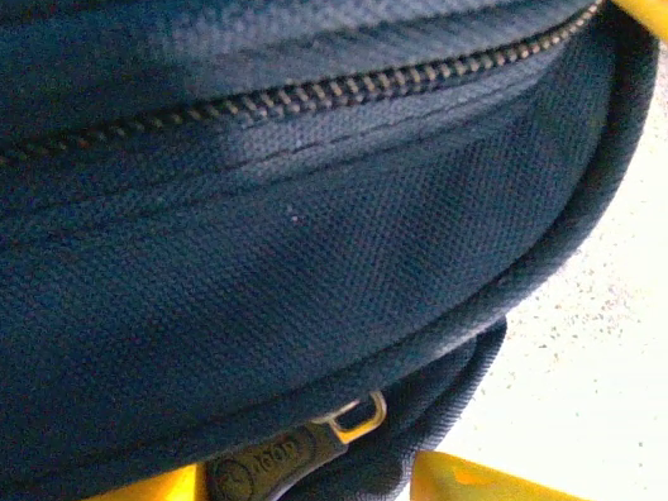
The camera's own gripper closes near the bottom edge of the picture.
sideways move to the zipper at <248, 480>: 1.1cm left
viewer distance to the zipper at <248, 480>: 8.8cm
